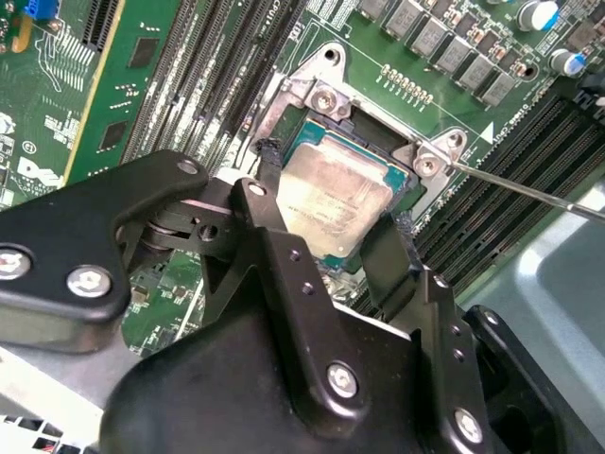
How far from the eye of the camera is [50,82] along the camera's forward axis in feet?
0.43

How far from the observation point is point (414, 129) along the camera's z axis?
139 mm

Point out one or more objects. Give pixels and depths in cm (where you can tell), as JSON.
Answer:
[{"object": "cpu", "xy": [334, 200], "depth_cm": 14.6}, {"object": "thin wire locking lever", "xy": [527, 191]}]

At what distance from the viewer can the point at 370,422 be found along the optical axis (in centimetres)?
6.6

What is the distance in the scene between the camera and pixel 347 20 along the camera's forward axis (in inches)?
4.73

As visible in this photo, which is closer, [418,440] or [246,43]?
[418,440]

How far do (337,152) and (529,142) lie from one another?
0.240 feet

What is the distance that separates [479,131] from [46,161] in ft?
0.55

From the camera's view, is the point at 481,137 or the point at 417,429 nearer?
the point at 417,429

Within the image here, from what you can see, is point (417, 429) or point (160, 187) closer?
point (417, 429)

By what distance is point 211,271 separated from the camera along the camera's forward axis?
0.371 feet

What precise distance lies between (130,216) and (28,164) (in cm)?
10.1

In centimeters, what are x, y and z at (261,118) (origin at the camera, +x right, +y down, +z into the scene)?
(-1.4, -3.8, 13.6)

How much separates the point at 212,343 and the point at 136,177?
47 millimetres

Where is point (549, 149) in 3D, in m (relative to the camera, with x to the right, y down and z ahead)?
(0.094, -0.029, 0.141)

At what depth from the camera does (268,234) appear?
0.09 m

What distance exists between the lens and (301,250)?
0.09 m

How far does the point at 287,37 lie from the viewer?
0.12 metres
